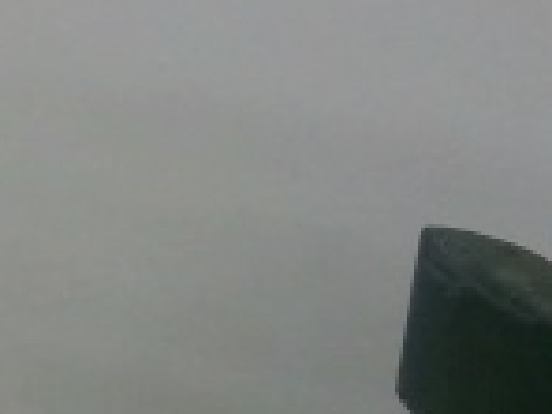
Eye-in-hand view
- which is deeper point (546, 195) or point (151, 307)
- point (546, 195)
- i need the depth for point (468, 162)
Measure in cm.
- approximately 17.6 centimeters
- In terms of distance from the camera, by what margin does point (91, 121) exceed point (169, 378)? Measure in cm.
- approximately 3.1 centimeters
- Straight-line distance, point (91, 121) to point (546, 195)? Measure in cm.
- approximately 9.1 centimeters
- Point (509, 128) vs point (330, 322), which is nearer the lens?
- point (330, 322)
